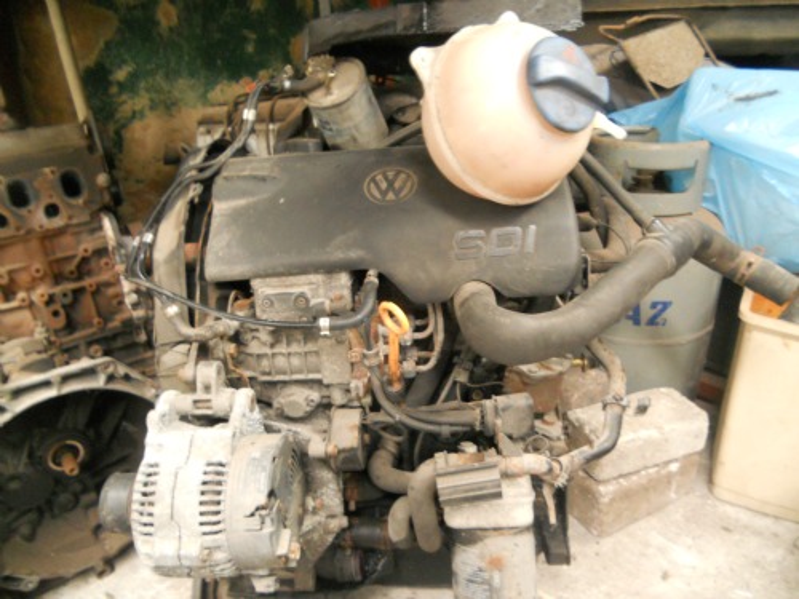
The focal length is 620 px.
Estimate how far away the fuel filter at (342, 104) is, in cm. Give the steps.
Opposite edges: (340, 60), (374, 148)
True size ≈ 12.5 cm
Size in pixels = √((374 − 340)² + (148 − 60)²) = 94 px
Distance = focal length × true size / size in pixels = 620 × 12.5 / 94 = 82.4 cm
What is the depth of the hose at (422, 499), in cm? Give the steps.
Opposite edges: (422, 462), (431, 553)
True size ≈ 9.9 cm
Size in pixels = √((431 − 422)² + (553 − 462)²) = 91 px
Distance = focal length × true size / size in pixels = 620 × 9.9 / 91 = 67.5 cm
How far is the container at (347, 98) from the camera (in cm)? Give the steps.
Opposite edges: (339, 60), (373, 148)
True size ≈ 12.5 cm
Size in pixels = √((373 − 339)² + (148 − 60)²) = 94 px
Distance = focal length × true size / size in pixels = 620 × 12.5 / 94 = 82.4 cm
